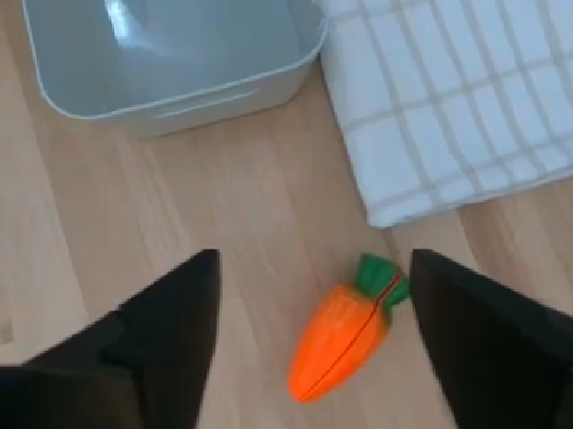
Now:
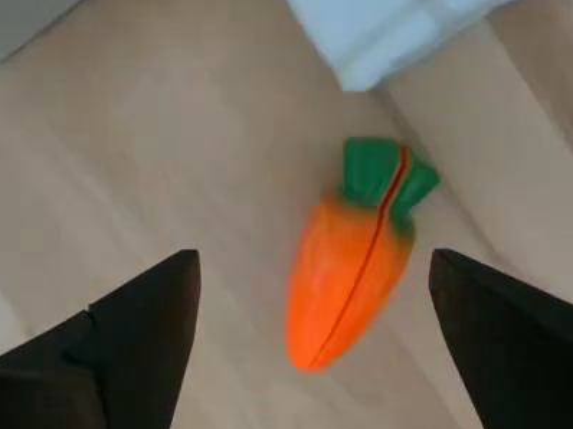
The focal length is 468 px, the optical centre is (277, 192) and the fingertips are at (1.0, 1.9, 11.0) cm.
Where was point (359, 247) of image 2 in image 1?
[358, 321]
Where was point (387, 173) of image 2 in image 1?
[387, 279]
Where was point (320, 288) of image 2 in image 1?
[326, 342]
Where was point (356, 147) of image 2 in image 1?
[371, 258]
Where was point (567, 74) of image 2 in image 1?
[495, 252]
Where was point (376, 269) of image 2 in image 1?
[364, 339]
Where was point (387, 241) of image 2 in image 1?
[376, 322]
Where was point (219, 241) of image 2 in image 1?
[258, 298]
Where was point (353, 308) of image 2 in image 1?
[343, 362]
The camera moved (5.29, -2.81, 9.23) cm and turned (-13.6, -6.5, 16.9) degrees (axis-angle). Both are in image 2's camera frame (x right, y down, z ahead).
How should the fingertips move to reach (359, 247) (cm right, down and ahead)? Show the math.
In image 1: (358, 321)
Lens distortion: small
Corrected for the turn = (358, 321) rotated by (13.6, 6.5, -16.9) degrees = (428, 174)
Parallax in y = 174 - 247 = -73 px
Pixels from centre = 174 - 192 = -18 px
Depth = (focal length * move down - pixels from centre * move ahead) / parallax = (468 * (-2.81) - (-18) * 9.23) / (-73) = (-1315.08 - (-166.14)) / (-73) = -1148.94 / (-73) = 15.7 cm
Right of the camera = (x - centre x) * depth / focal length = (359 - 277) * 15.7 / 468 = 2.8 cm
Down from the camera = (y - centre y) * depth / focal length = (247 - 192) * 15.7 / 468 = 1.8 cm
From the fingertips = (right, down, depth) - fingertips = (2.8, 1.8, 15.7) - (1.0, 1.9, 11.0) = (1.8, -0.1, 4.7) cm
Would closing now pinch that exact spot? no
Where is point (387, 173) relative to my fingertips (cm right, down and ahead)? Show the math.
In image 1: (387, 279)
Lens distortion: small
Corrected for the turn = (387, 279) rotated by (13.6, 6.5, -16.9) degrees = (448, 125)
Parallax in x = 448 - 387 = 61 px
Pixels from centre = 448 - 277 = 171 px
Depth = (focal length * move right - pixels from centre * move ahead) / parallax = (468 * 5.29 - 171 * 9.23) / 61 = (2475.72 - 1578.33) / 61 = 897.39 / 61 = 14.7 cm
Right of the camera = (x - centre x) * depth / focal length = (387 - 277) * 14.7 / 468 = 3.5 cm
Down from the camera = (y - centre y) * depth / focal length = (173 - 192) * 14.7 / 468 = -0.6 cm
From the fingertips = (right, down, depth) - fingertips = (3.5, -0.6, 14.7) - (1.0, 1.9, 11.0) = (2.5, -2.5, 3.7) cm
Would closing now pinch that exact spot? no
